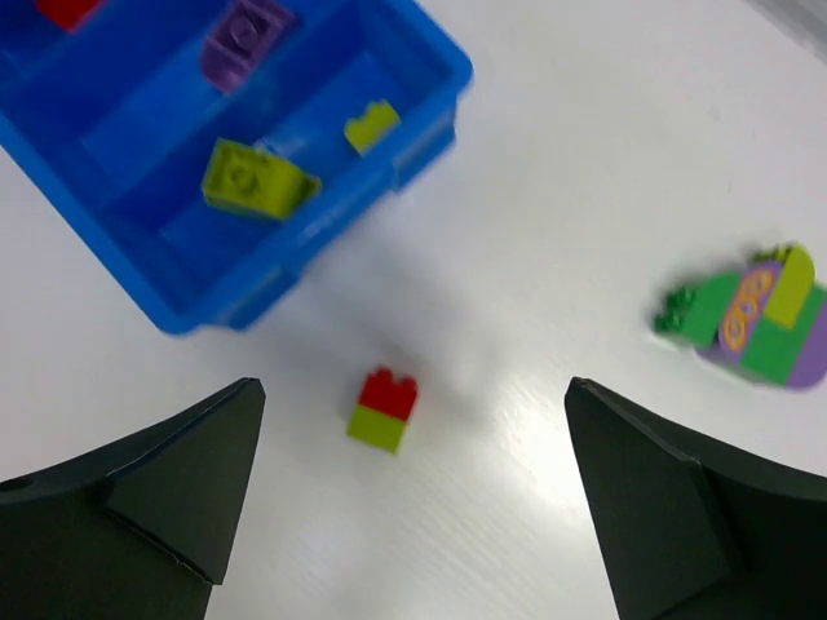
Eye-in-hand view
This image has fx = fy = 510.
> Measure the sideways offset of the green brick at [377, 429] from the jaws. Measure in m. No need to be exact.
Measured left/right from the fingertips, the green brick at [377, 429] sits 0.02 metres to the left.
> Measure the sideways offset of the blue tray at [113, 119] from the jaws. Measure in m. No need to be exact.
Measured left/right from the fingertips, the blue tray at [113, 119] sits 0.20 metres to the left.
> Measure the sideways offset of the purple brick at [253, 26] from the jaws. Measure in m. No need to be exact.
Measured left/right from the fingertips, the purple brick at [253, 26] sits 0.09 metres to the left.
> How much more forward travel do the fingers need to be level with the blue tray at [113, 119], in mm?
Counting only the direction the gripper points, the blue tray at [113, 119] is ahead of the jaw tips by 233 millimetres.
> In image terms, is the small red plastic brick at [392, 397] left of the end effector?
Yep.
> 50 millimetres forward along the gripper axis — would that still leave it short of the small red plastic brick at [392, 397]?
Yep.
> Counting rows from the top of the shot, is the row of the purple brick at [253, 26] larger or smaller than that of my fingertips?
The row number is smaller for the purple brick at [253, 26].
